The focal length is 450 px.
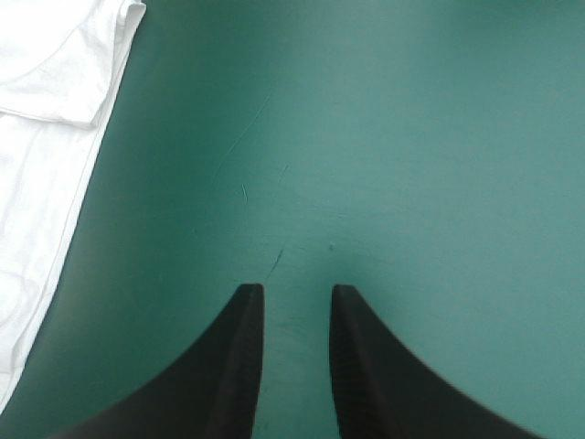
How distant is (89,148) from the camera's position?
35.3 centimetres

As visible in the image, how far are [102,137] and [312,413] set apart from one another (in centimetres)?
25.5

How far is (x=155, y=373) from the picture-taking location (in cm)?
32.3

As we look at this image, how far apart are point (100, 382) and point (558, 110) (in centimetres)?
37.9

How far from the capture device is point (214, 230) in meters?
0.33

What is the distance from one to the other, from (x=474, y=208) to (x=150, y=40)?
0.28 meters

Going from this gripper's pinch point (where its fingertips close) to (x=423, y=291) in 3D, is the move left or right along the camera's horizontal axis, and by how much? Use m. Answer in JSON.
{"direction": "right", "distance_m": 0.090}

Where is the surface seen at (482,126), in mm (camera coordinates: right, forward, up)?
(136, 324, 51)

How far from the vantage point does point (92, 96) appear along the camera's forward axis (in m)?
0.35

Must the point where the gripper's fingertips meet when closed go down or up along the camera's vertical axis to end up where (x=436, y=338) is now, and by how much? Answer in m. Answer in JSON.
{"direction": "down", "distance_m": 0.063}

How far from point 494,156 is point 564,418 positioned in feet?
0.58

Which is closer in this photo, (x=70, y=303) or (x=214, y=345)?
(x=214, y=345)

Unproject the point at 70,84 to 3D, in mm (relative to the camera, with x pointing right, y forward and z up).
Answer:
(-173, 356, 89)

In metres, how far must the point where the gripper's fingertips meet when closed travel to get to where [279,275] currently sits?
0.20

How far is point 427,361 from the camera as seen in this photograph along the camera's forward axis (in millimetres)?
306

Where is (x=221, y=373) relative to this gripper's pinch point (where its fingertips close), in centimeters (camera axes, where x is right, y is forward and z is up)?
(-1.3, -4.5, 0.2)

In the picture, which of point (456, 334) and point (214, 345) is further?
point (456, 334)

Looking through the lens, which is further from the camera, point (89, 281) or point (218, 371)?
point (89, 281)

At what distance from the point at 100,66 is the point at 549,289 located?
362 millimetres

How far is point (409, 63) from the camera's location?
336mm

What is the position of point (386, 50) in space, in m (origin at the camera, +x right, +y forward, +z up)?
(0.071, 0.339, 0.110)

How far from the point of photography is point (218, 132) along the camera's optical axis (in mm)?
344

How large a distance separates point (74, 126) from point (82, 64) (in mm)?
48

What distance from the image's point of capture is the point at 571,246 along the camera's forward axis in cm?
30.7

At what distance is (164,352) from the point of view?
1.066 feet
